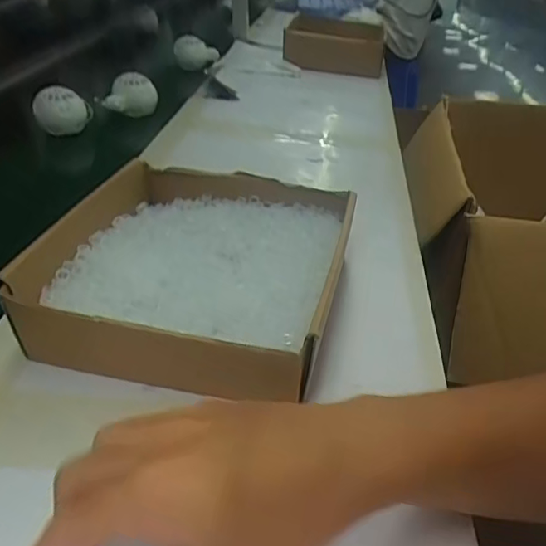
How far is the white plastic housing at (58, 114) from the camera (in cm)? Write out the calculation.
Opposite edges: (32, 111), (93, 111)
True span ≈ 8.2 cm
Apparent span = 93 - 32 = 61 px
Focal length ≈ 510 px
Distance = focal length · true span / apparent span = 510 · 8.2 / 61 = 68.6 cm
